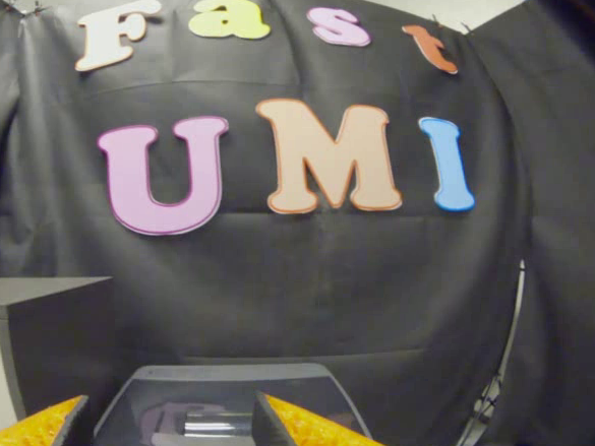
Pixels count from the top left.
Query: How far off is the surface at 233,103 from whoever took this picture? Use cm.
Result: around 61.6 cm
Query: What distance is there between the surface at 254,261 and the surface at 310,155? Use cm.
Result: around 24.9 cm
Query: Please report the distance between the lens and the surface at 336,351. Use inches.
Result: around 23.8 in
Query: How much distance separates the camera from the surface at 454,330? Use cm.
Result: around 65.1 cm
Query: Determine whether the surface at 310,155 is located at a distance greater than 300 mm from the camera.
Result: yes
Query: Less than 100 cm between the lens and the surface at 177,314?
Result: yes
